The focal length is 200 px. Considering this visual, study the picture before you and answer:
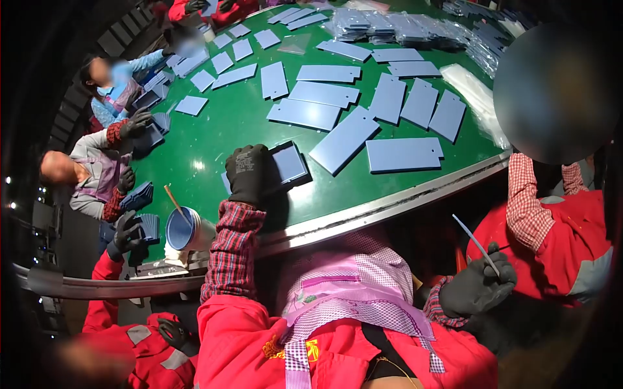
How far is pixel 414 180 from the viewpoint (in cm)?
39.8

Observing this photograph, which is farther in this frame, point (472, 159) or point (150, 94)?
point (150, 94)

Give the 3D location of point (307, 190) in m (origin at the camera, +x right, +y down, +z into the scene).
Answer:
(-0.013, -0.009, 0.433)

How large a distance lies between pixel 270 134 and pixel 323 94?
0.597 ft

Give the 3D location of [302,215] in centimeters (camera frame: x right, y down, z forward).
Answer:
(-2.4, 4.6, 42.2)

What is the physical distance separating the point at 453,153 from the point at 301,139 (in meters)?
0.380

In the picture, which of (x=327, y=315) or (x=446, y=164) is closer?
(x=327, y=315)

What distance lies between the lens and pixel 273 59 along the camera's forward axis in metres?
0.608

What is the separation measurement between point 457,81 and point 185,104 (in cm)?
99.8

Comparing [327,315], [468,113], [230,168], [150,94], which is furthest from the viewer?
[150,94]

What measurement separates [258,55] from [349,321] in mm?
886

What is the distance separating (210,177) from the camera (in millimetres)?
498

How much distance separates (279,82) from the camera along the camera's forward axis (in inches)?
21.35

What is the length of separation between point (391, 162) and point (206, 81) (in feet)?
2.539

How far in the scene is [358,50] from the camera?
0.543 meters

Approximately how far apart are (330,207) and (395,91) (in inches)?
14.50

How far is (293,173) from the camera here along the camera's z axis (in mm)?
423

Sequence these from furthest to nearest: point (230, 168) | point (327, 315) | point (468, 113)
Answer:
point (468, 113), point (230, 168), point (327, 315)

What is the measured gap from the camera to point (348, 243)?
0.497 meters

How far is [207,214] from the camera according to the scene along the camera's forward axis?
1.524 feet

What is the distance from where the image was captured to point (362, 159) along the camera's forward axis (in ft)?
1.389

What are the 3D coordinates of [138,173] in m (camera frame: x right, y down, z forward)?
(-0.766, -0.092, 0.616)
